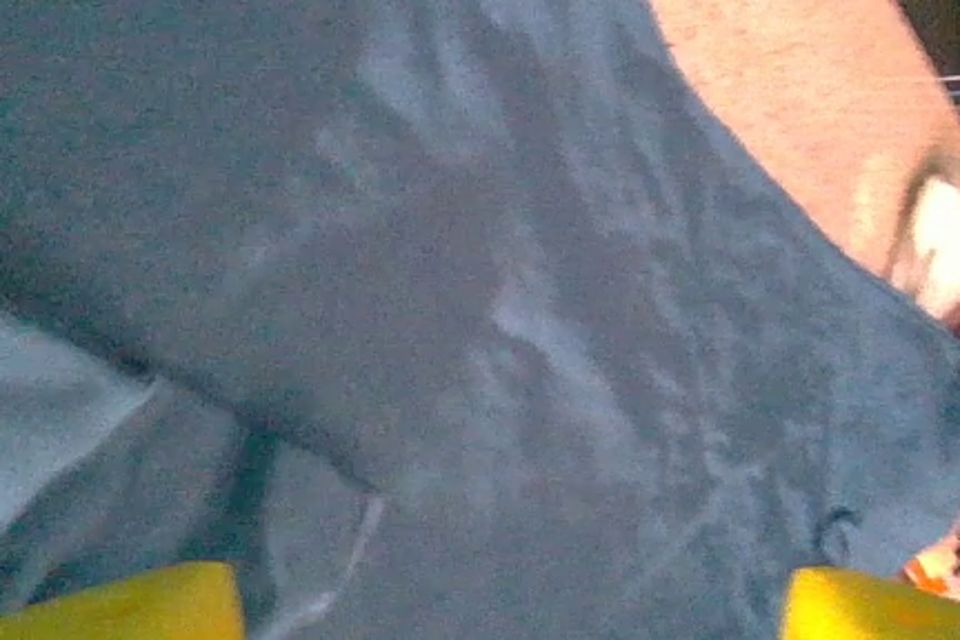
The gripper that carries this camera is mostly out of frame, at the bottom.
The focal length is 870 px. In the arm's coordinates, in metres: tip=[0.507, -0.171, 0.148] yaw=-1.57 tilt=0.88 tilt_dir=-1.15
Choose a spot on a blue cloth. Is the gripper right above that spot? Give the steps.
Blue cloth: at (456, 272)
Going straight down, the gripper lands at: (55, 391)
Error right in the image ≈ 0.114 m
Error up in the image ≈ 0.016 m
Image right, in the arm's axes = (cos(yaw), sin(yaw)) = (cos(-1.57), sin(-1.57)) = (0.001, -1.000)
Image up, in the arm's axes = (-sin(yaw), cos(yaw)) = (1.000, 0.001)
Move = error right × image right + error up × image up = 0.114 × (0.001, -1.000) + 0.016 × (1.000, 0.001) = (0.016, -0.114) m
Target = tip + move = (0.507, -0.171) + (0.016, -0.114) = (0.523, -0.285) m
Distance to move = √(0.016² + (-0.114)²) = 0.115 m
Lined up (within 0.02 m)? 0.115 ≥ 0.02, so no
